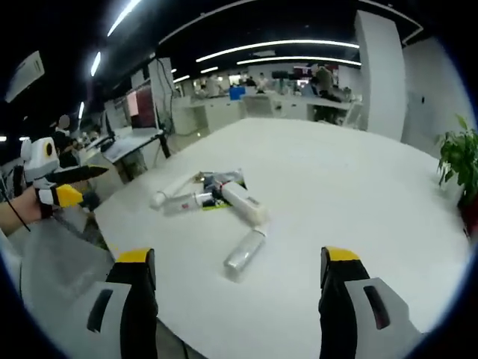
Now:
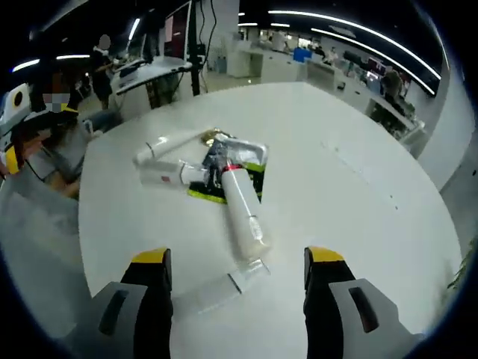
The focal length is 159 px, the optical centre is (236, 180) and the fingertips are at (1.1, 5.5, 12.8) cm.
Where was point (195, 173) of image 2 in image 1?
[204, 195]
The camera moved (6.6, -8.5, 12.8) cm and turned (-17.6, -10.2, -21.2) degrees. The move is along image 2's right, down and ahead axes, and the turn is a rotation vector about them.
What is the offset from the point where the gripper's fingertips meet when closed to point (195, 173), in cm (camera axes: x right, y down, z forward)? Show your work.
Match in image 1: (204, 195)
Lens distortion: small
Corrected for the turn = (204, 195) rotated by (17.6, 10.2, 21.2) degrees = (238, 139)
Shift in x = 238 - 195 = 43 px
Pixels from centre = 238 - 236 = 2 px
Depth = (focal length · move right - pixels from centre · move ahead) / shift = (159 · 6.6 - 2 · 12.8) / 43 = (1049.4 - 25.6) / 43 = 1023.8 / 43 = 23.8 cm
Right of the camera ≈ -6.3 cm
Down from the camera ≈ -1.0 cm
From the fingertips = (right, down, depth) - fingertips = (-6.3, -1.0, 23.8) - (1.1, 5.5, 12.8) = (-7.4, -6.5, 11.0) cm
Would the fingertips close on that exact spot? no
